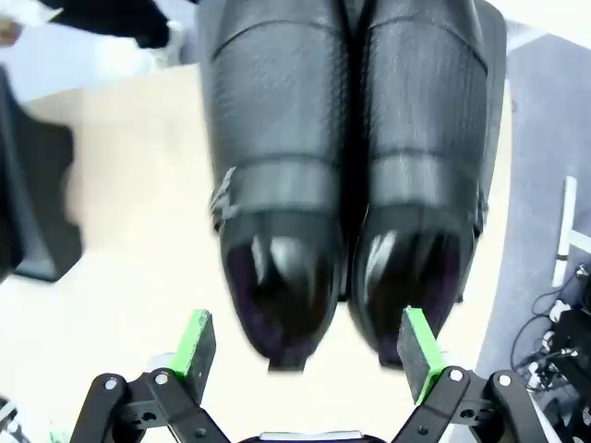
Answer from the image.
Which object, the surface at (479, 295) or the surface at (560, 312), has more distance to the camera? Reply in plain English.
The surface at (560, 312), by depth.

Which object, the surface at (527, 169) or the surface at (167, 341), has more distance to the camera? Reply in plain English.
The surface at (527, 169), by depth.

Which object, the surface at (581, 203) or the surface at (320, 193), has more distance to the camera? Reply in plain English.
The surface at (581, 203), by depth.

Where along the depth axis is the surface at (438, 227), counting from the camera? (Unit: mm) Reply in plain English.
Its depth is about 145 mm.

how far is the surface at (527, 169) from the surface at (560, 312) in real life
(Unit: mm) Reply in plain English.
684 mm or so.

Give me the direct distance from the surface at (438, 227) to the surface at (320, 193). (Unit: mm) Reply in plain English.
Estimated: 57 mm.

Calculate the distance from the surface at (167, 341) to the surface at (581, 203). (Unit: mm) Reply in plain English.
I'd say 1618 mm.

